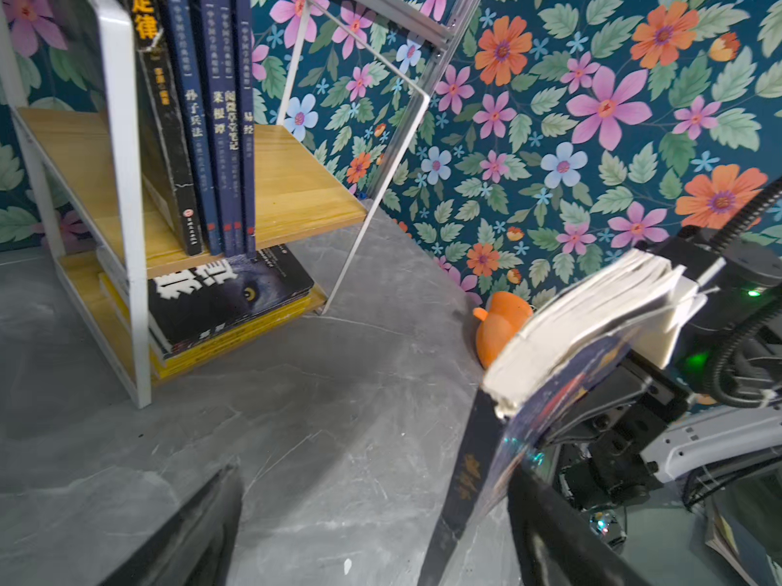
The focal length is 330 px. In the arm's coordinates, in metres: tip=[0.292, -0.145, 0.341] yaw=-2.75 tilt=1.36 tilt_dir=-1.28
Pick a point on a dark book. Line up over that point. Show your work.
Dark book: at (166, 179)
Spot straight below the gripper: below the image
Error right in the image ≈ -0.129 m
Error up in the image ≈ 0.171 m
Image right, in the arm's axes = (cos(yaw), sin(yaw)) = (cos(-2.75), sin(-2.75)) = (-0.924, -0.382)
Image up, in the arm's axes = (-sin(yaw), cos(yaw)) = (0.382, -0.924)
Move = error right × image right + error up × image up = -0.129 × (-0.924, -0.382) + 0.171 × (0.382, -0.924) = (0.185, -0.109) m
New position = tip + move = (0.292, -0.145) + (0.185, -0.109) = (0.477, -0.254) m
Distance to move = √(0.185² + (-0.109)²) = 0.215 m
Lined up already (within 0.02 m)? 0.215 ≥ 0.02, so no
